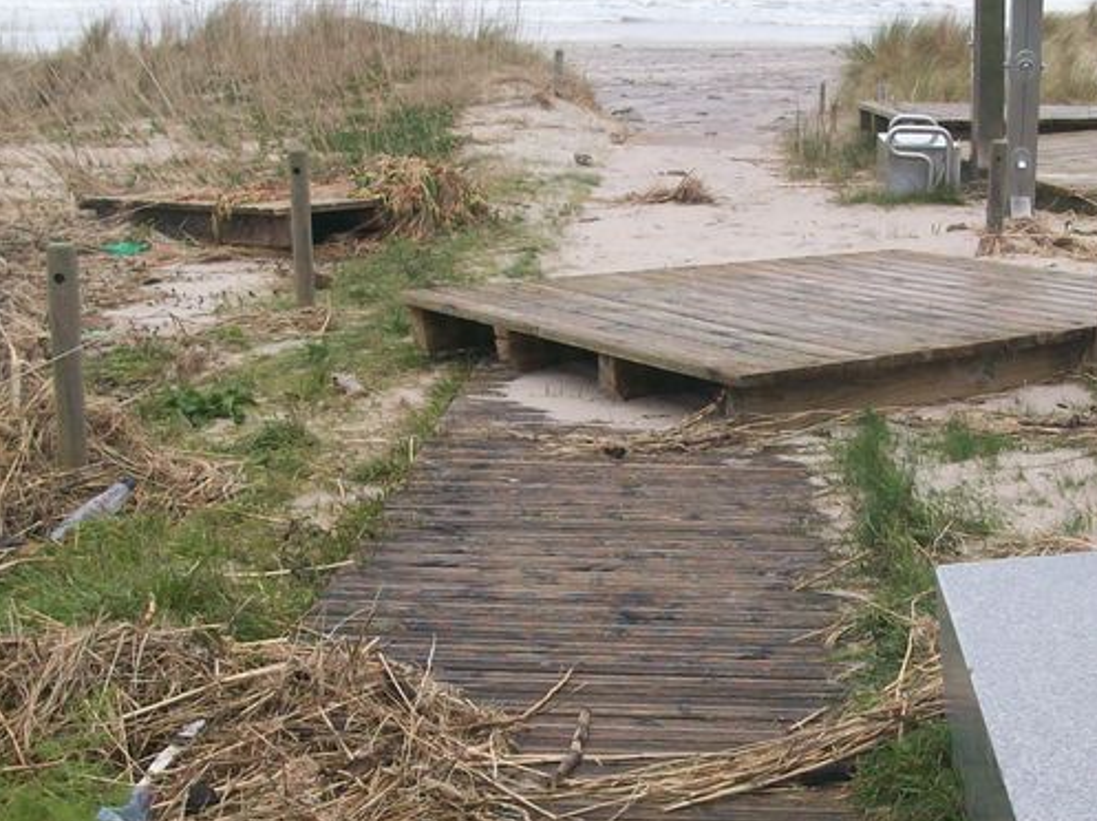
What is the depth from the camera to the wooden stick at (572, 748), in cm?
452.2
